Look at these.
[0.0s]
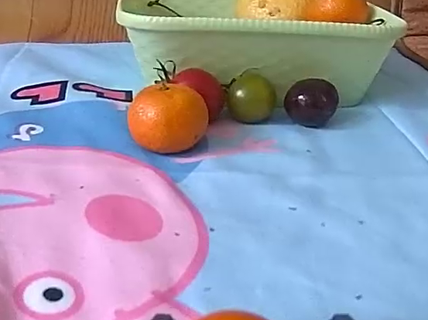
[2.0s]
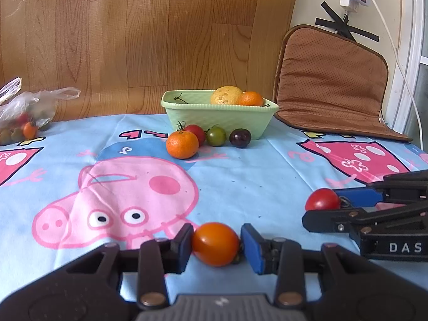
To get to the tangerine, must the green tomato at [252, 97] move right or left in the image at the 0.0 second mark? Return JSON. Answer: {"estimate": "left"}
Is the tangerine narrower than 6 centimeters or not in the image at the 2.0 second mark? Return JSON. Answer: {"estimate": true}
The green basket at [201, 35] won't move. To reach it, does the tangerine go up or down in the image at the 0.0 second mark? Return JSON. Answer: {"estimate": "up"}
